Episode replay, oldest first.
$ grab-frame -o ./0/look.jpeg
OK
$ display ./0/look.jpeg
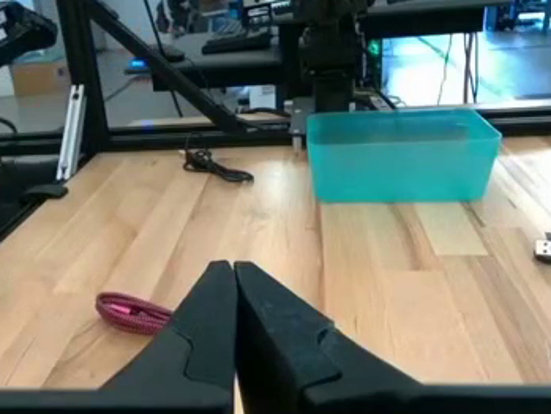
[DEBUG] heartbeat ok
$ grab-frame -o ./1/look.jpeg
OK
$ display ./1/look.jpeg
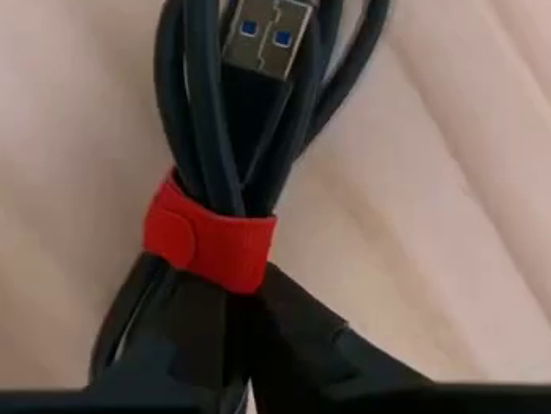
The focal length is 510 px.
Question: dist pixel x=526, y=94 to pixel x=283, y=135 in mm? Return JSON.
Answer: {"answer_mm": 81}

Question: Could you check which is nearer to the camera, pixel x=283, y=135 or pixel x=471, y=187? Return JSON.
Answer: {"answer": "pixel x=283, y=135"}

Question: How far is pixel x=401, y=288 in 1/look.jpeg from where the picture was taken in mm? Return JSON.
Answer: {"answer_mm": 152}

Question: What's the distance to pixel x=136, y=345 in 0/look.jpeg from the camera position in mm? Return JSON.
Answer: {"answer_mm": 358}

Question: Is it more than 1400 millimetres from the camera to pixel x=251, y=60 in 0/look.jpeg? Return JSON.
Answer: {"answer": false}

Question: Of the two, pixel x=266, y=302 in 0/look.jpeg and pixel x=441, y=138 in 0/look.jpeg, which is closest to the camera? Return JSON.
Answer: {"answer": "pixel x=266, y=302 in 0/look.jpeg"}

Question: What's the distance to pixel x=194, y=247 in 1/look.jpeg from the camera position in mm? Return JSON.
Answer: {"answer_mm": 94}

